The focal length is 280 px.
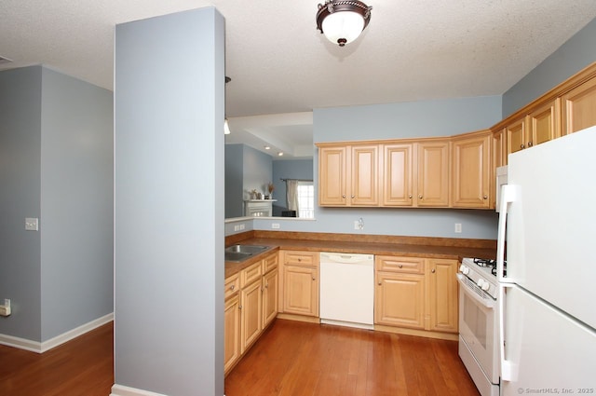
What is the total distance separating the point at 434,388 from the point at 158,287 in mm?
2070

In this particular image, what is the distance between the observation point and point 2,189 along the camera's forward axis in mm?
2588

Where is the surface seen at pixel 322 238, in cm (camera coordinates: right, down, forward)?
(32, 52, 359)

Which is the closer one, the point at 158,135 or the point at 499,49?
the point at 158,135

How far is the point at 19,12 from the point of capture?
1.73 meters

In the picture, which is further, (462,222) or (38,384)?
(462,222)

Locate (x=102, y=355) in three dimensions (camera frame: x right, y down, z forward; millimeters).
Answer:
(-1685, 1360, 2396)

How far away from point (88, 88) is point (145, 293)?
2.28 metres

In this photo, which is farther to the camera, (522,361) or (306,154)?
(306,154)

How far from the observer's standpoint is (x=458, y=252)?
280 cm

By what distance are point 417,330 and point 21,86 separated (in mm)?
4379

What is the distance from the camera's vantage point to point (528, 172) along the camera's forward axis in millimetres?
1311

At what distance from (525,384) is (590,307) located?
25.2 inches

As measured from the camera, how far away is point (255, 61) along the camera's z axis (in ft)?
7.66

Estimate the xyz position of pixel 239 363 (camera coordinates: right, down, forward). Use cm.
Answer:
(-48, 137, 230)

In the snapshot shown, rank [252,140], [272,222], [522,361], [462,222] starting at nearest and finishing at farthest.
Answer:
[522,361] → [462,222] → [272,222] → [252,140]

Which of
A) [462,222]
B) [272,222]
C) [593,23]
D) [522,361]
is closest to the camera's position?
[522,361]

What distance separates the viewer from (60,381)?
2055 millimetres

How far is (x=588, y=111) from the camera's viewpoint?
1447 mm

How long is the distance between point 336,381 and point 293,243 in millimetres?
1520

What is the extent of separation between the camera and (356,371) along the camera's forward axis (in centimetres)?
222

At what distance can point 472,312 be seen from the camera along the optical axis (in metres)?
2.13

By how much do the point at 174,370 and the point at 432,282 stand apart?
233 cm
